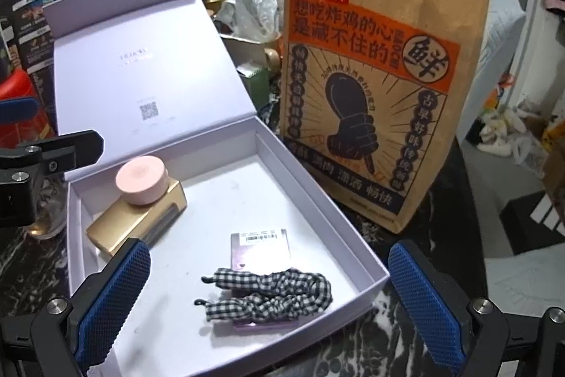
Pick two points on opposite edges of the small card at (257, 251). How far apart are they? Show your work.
Real span: about 5.0 cm
Edges: (231, 255), (289, 248)
Span in the image = sqrt((289 - 231)^2 + (255 - 248)^2) = 58 px
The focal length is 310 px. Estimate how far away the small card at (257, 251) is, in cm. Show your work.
Depth = focal length * real span / span in the image = 310 * 5.0 / 58 = 26.7 cm
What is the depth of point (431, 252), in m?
0.255
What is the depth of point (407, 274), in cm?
9.3
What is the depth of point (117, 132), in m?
0.296
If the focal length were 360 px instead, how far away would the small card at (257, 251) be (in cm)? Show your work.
Depth = focal length * real span / span in the image = 360 * 5.0 / 58 = 31.0 cm
